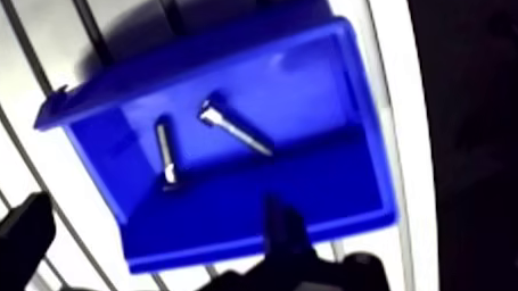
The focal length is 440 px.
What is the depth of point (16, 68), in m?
0.261
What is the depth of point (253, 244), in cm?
21.8
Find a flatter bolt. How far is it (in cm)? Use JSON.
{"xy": [212, 118], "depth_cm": 24.6}
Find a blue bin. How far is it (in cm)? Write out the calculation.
Position in the image: (315, 85)
Edges: (184, 38), (242, 254)
Apparent size = sqrt((242 - 184)^2 + (254 - 38)^2) = 224 px
Actual size ≈ 11.4 cm
Distance = focal length * actual size / apparent size = 440 * 11.4 / 224 = 22.4 cm
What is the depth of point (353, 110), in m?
0.245
